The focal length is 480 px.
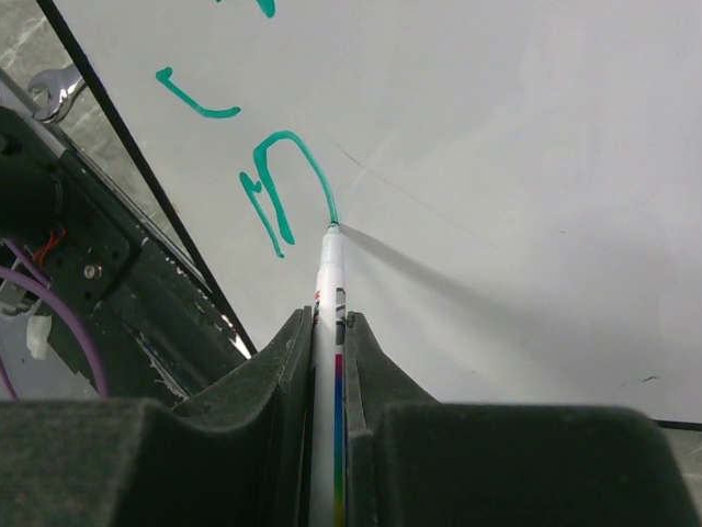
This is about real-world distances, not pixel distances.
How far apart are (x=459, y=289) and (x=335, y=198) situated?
65 millimetres

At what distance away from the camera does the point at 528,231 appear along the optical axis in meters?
0.17

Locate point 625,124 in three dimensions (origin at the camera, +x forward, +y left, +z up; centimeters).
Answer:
(13.7, -8.0, 4.0)

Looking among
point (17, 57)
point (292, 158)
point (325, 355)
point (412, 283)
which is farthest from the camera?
point (17, 57)

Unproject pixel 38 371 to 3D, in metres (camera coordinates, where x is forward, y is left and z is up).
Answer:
(0.383, 0.254, -0.088)

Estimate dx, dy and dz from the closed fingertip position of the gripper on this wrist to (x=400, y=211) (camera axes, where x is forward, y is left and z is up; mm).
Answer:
(28, -25, 37)

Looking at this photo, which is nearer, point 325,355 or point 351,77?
point 325,355

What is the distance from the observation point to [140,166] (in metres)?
0.19

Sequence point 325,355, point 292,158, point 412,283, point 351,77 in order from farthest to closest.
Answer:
point 412,283 > point 292,158 > point 351,77 > point 325,355

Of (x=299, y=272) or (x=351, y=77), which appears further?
(x=299, y=272)

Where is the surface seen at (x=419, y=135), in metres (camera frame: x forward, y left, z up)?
(0.154, -0.022, 0.041)

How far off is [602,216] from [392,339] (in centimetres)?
11.0

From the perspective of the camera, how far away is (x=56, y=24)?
154 mm

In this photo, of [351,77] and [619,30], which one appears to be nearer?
[619,30]

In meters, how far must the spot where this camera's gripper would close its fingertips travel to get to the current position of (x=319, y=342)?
0.02

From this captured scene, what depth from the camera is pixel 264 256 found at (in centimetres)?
21.2

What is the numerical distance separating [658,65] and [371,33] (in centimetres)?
7.7

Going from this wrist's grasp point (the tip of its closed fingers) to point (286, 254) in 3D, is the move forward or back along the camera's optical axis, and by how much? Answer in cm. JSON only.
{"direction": "forward", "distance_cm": 5.9}

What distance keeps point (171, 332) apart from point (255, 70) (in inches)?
9.62

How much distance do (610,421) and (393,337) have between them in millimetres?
198

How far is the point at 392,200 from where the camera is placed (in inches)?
6.89

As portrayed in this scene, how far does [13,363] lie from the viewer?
392mm

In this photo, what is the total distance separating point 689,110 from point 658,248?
51mm

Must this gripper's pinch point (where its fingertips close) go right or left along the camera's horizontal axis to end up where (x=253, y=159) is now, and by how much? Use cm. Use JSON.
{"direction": "left", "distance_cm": 3.0}

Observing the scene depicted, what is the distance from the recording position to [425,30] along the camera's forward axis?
0.13 m

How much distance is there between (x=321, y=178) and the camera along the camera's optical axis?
0.575 feet

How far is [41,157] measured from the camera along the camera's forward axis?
1.252ft
